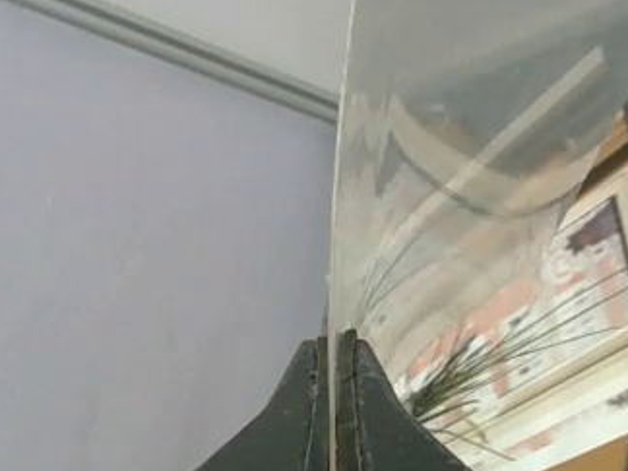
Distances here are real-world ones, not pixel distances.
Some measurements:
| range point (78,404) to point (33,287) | 5.2 inches |
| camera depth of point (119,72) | 36.9 inches |
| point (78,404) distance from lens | 35.1 inches |
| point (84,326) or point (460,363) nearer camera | Point (460,363) |
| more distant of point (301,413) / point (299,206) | Point (299,206) |
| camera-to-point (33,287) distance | 34.7 inches |
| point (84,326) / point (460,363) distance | 16.5 inches |
